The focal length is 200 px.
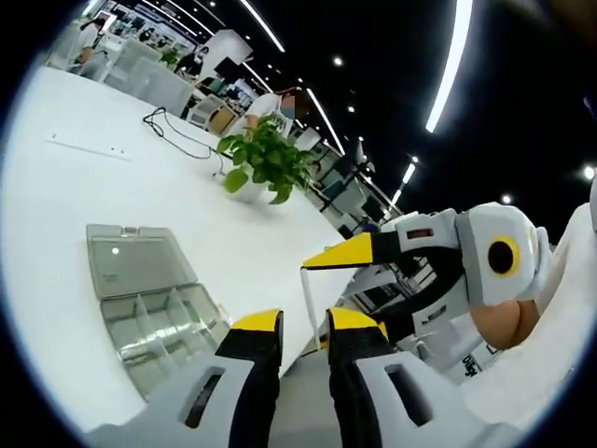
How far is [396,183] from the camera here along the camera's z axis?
16.299ft

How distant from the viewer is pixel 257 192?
0.718m

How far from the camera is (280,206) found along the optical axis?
1.031m

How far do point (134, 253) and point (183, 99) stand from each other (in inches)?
42.21

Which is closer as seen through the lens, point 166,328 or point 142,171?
point 166,328

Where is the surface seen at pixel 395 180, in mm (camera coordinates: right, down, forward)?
(2549, -1188, 4961)

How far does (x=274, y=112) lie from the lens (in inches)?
55.37

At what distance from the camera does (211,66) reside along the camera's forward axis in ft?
11.120

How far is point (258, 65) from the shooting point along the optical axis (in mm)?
4177

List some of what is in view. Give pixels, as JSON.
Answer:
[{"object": "white bench", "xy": [79, 186]}]

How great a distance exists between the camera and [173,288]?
20.8 cm

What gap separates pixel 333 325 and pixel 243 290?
330 mm

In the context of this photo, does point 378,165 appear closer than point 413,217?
No

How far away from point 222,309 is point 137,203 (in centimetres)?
26.9

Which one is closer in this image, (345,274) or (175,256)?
(175,256)

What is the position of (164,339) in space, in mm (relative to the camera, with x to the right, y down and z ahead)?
(-178, 149, 173)

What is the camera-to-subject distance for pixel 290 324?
1.299 ft

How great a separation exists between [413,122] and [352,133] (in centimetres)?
223.9
